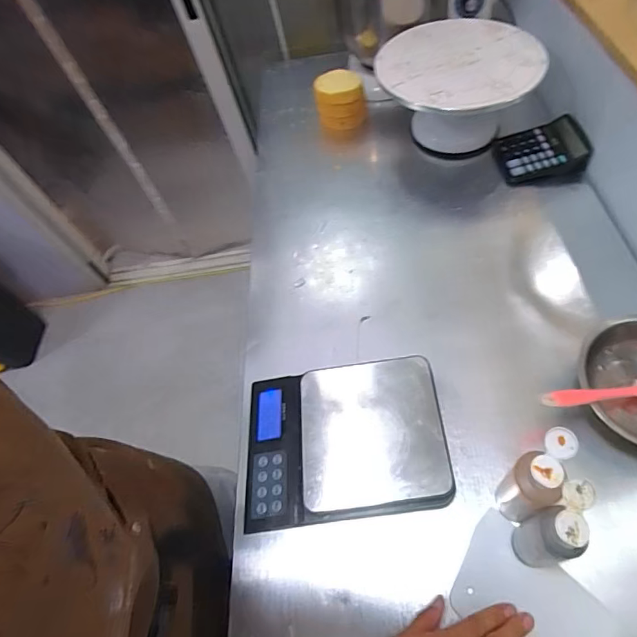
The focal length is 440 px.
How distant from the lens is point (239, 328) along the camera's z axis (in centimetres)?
171.6

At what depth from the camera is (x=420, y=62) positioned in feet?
2.362

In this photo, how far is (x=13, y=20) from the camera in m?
1.305

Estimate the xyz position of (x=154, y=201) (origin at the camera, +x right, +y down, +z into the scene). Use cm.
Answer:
(-59.6, -44.0, 166.5)

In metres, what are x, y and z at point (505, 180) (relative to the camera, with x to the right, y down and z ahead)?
(0.337, -0.248, 0.728)

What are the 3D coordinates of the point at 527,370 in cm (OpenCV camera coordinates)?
(30.0, 7.3, 59.4)

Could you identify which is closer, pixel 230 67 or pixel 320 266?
pixel 320 266

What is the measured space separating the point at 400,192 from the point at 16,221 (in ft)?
4.906

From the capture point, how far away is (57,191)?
171.4cm

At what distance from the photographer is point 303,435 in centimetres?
53.4

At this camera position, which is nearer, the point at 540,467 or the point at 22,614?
the point at 22,614

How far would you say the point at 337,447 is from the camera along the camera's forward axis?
1.693 feet

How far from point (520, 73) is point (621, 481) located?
0.622 meters

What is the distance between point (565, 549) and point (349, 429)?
0.244 metres

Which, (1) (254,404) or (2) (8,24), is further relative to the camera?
(2) (8,24)

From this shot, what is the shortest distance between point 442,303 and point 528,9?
0.613 m

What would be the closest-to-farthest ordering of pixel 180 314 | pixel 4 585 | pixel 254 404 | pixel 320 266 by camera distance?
1. pixel 4 585
2. pixel 254 404
3. pixel 320 266
4. pixel 180 314

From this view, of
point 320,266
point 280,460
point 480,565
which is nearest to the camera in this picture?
point 480,565

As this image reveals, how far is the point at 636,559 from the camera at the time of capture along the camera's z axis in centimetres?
43.5

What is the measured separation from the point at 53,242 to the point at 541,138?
1.717 metres

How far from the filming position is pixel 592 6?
2.130 feet

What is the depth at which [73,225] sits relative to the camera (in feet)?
5.989

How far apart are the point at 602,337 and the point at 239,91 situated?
45.45 inches
